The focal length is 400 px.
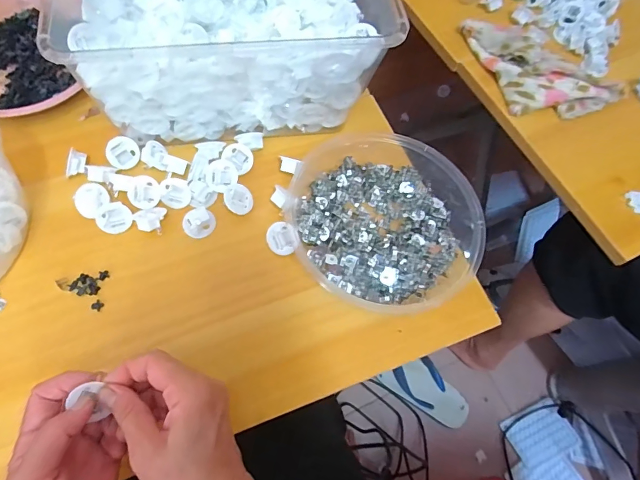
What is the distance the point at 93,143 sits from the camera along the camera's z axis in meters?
0.441

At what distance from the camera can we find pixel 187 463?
236mm

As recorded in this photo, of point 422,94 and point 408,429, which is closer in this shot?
point 408,429

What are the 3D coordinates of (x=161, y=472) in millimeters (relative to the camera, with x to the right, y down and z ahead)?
(-95, 138, 233)

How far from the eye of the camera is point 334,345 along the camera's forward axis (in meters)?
0.378

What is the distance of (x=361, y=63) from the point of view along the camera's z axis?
372mm

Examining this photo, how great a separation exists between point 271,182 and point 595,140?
38.5 centimetres

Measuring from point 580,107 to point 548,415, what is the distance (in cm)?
64.2

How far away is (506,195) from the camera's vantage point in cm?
109.1

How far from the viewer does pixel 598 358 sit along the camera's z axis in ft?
2.908

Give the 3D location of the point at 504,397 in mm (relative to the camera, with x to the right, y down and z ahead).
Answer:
(376, 325, 874)

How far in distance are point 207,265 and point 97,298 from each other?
106mm

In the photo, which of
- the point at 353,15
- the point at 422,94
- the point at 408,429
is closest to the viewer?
the point at 353,15

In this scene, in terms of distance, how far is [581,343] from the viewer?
888mm

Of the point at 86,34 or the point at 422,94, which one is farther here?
the point at 422,94

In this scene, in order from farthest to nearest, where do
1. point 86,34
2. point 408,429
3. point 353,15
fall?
1. point 408,429
2. point 353,15
3. point 86,34

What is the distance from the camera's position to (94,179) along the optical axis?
39.2cm

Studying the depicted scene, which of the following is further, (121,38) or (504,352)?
(504,352)

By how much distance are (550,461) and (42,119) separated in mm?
1031

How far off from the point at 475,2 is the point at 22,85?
593 mm

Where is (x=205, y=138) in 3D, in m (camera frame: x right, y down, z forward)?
(-0.127, -0.111, 0.434)

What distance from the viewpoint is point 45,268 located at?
0.365 meters

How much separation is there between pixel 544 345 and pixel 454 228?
0.621 m
